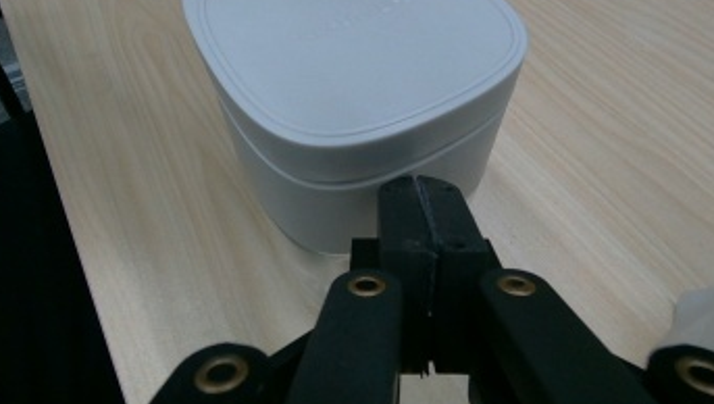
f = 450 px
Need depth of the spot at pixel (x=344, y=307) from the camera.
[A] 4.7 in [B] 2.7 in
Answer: B
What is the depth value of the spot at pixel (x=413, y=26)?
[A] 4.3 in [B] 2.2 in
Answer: A
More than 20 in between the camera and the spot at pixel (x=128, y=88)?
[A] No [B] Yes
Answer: A
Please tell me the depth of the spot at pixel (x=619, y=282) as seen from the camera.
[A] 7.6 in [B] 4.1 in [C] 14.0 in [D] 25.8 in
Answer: A
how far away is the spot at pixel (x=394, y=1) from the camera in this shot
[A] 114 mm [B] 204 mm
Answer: A
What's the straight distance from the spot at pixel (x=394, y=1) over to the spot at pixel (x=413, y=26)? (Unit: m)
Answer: 0.011 m
